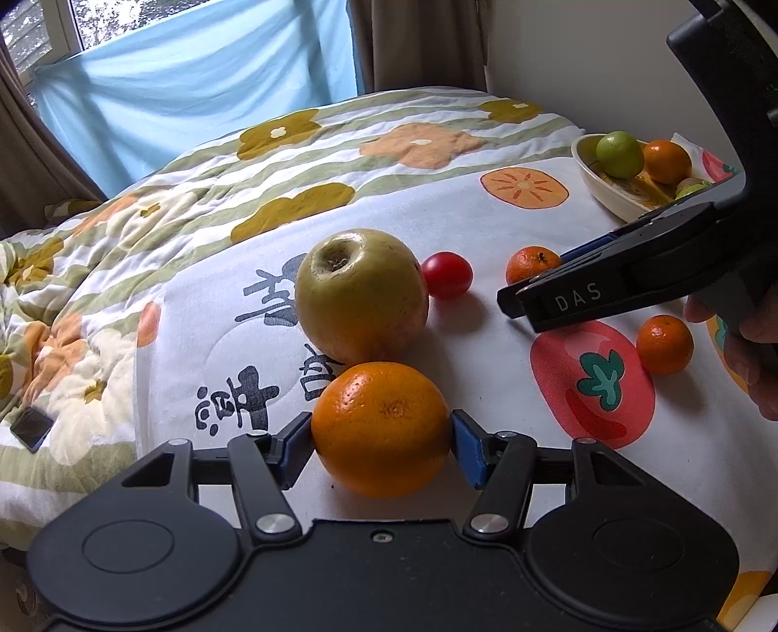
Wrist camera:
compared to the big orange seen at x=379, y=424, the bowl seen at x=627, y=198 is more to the right in this shot.
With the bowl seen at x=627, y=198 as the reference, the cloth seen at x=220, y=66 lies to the left in the picture.
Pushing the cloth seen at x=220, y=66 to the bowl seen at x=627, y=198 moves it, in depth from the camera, closer
